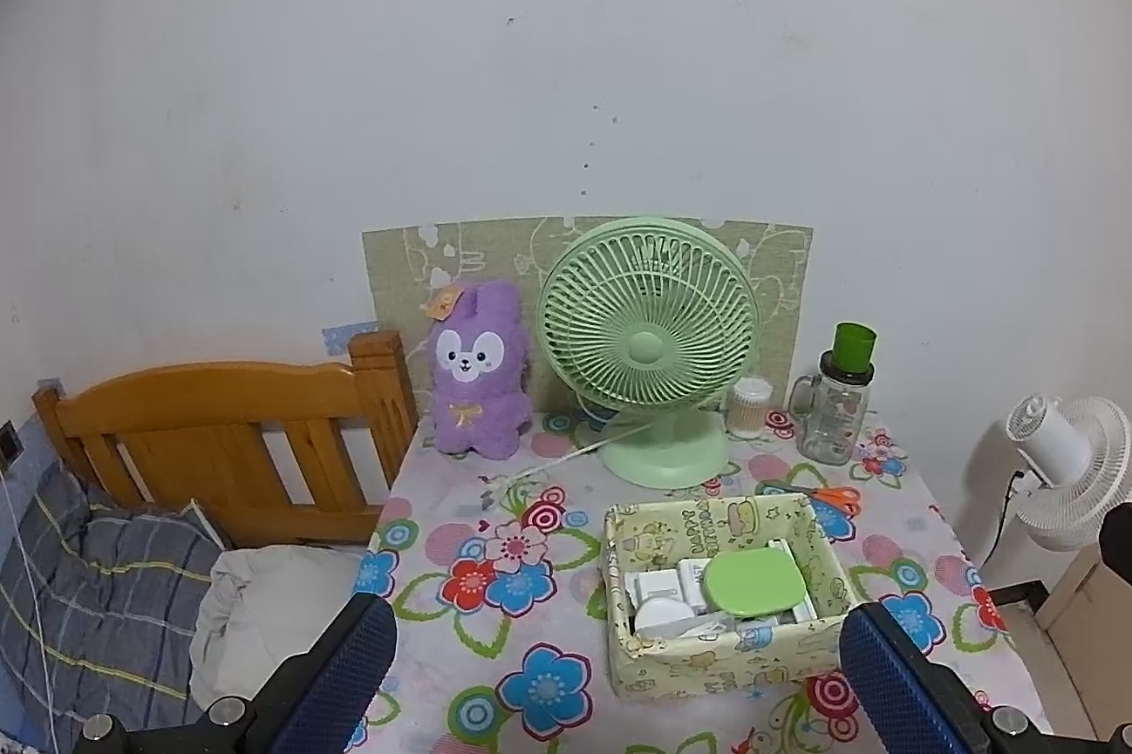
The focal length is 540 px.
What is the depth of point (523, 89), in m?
0.517
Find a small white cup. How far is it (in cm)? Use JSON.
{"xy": [750, 406], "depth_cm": 70.0}
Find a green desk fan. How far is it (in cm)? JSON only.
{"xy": [649, 343], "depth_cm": 48.6}
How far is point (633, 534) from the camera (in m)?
0.498
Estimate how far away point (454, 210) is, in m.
0.604
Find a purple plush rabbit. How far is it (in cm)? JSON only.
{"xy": [480, 368], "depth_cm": 63.9}
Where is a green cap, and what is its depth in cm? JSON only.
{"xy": [854, 345], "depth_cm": 58.8}
